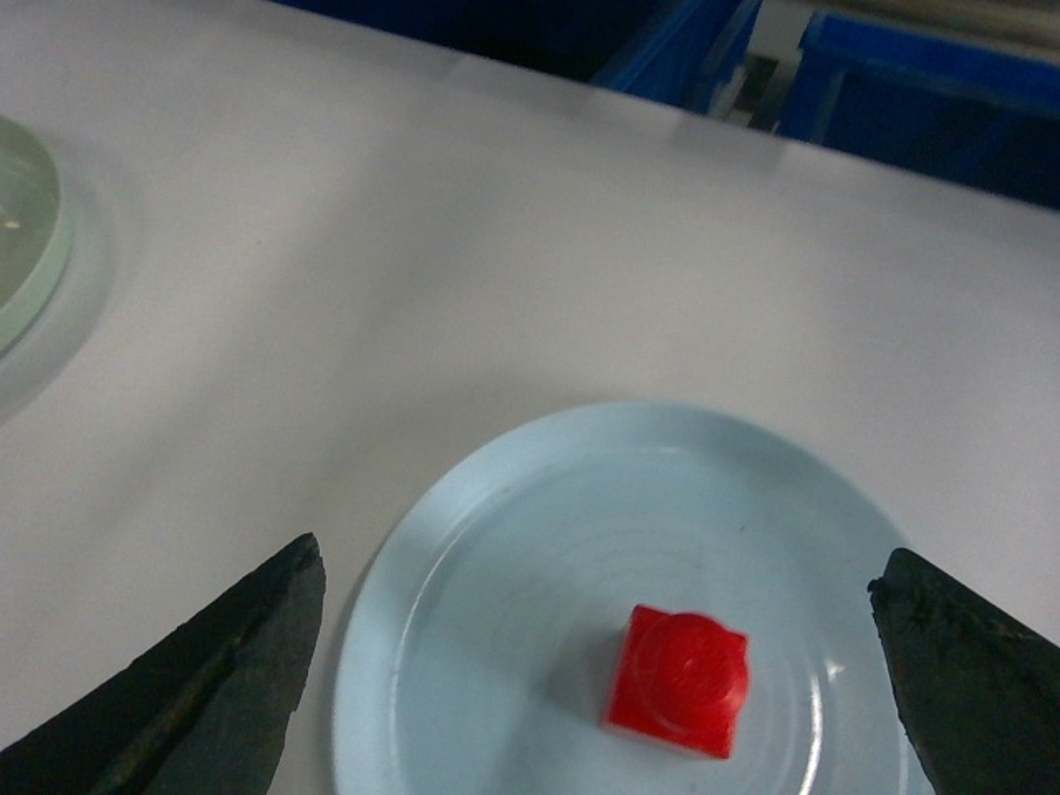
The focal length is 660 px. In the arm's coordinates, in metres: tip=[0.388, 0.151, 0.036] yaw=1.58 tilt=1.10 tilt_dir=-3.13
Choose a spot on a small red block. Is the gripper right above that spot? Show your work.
Small red block: pixel (678, 679)
Where the gripper would land: (573, 692)
Gap right in the image ~ 0.022 m
Gap up in the image ~ -0.005 m
Image right, in the arm's axes = (cos(yaw), sin(yaw)) = (cos(1.58), sin(1.58)) = (-0.009, 1.000)
Image up, in the arm's axes = (-sin(yaw), cos(yaw)) = (-1.000, -0.009)
Move = gap right * image right + gap up * image up = 0.022 * (-0.009, 1.000) + (-0.005) * (-1.000, -0.009) = (0.005, 0.022) m
Goal = tip + move = (0.388, 0.151) + (0.005, 0.022) = (0.393, 0.173) m
Length of the move = sqrt(0.005**2 + 0.022**2) = 0.023 m
Lined up (within 0.02 m)? 0.023 >= 0.02, so no
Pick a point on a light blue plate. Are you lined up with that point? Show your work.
Light blue plate: pixel (547, 565)
Where the gripper would land: (573, 692)
Gap right in the image ~ -0.009 m
Gap up in the image ~ 0.039 m
Image right, in the arm's axes = (cos(yaw), sin(yaw)) = (cos(1.58), sin(1.58)) = (-0.009, 1.000)
Image up, in the arm's axes = (-sin(yaw), cos(yaw)) = (-1.000, -0.009)
Move = gap right * image right + gap up * image up = -0.009 * (-0.009, 1.000) + 0.039 * (-1.000, -0.009) = (-0.039, -0.009) m
Goal = tip + move = (0.388, 0.151) + (-0.039, -0.009) = (0.349, 0.142) m
Length of the move = sqrt((-0.039)**2 + (-0.009)**2) = 0.040 m
Lined up (within 0.02 m)? 0.040 >= 0.02, so no
